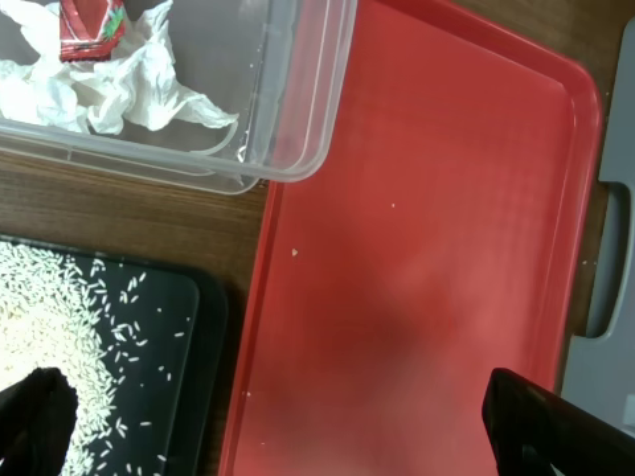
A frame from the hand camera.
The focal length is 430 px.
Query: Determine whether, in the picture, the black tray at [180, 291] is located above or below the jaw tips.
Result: In the picture, the black tray at [180, 291] is above the jaw tips.
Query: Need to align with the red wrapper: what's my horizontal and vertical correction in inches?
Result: That's 3.4 inches to the left and 3.0 inches up.
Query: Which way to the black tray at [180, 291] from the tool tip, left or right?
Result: The answer is left.
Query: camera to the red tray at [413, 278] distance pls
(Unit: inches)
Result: The depth is 13.4 inches.
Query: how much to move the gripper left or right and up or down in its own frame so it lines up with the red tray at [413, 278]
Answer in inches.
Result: Aligning the claw with the red tray at [413, 278] in the gripper's own frame takes 4.2 inches to the right and 4.1 inches down.
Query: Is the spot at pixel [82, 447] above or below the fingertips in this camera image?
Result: The spot at pixel [82, 447] appears below the fingertips in the camera image.
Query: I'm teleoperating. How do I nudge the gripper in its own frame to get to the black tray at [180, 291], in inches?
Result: Measured from the fingertips in the tool frame, the black tray at [180, 291] lies 2.5 inches to the left, 3.1 inches down and 6.4 inches forward.
